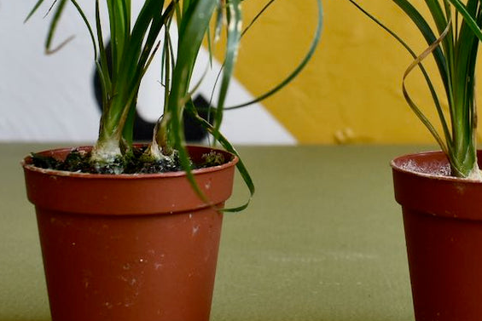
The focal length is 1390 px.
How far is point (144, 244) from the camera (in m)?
0.375
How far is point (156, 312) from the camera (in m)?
0.381
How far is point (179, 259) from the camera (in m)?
0.382
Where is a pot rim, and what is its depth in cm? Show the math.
Position in the image: (127, 175)
Edges: (20, 163), (237, 163)
Size in the image = 237 - 20 = 217 px
True size ~ 6.2 cm
Distance from the camera = focal length * true size / size in the image = 1390 * 6.2 / 217 = 39.7 cm
